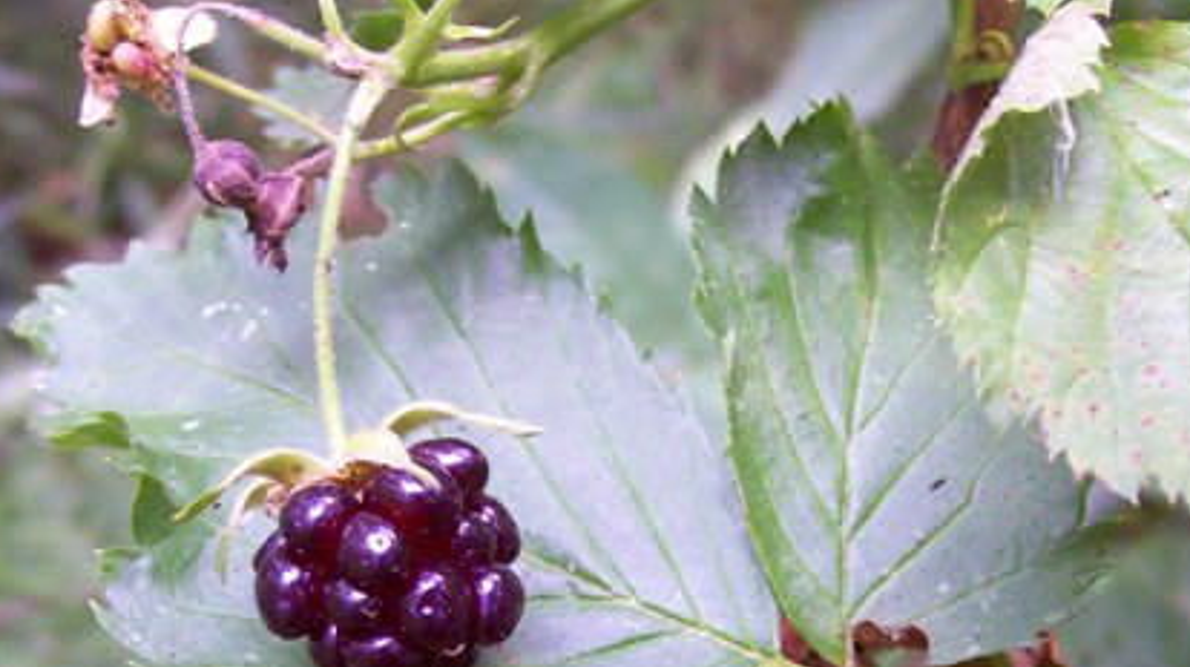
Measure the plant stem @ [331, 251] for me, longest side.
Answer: 0.023 m
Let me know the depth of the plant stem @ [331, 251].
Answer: 0.163 m
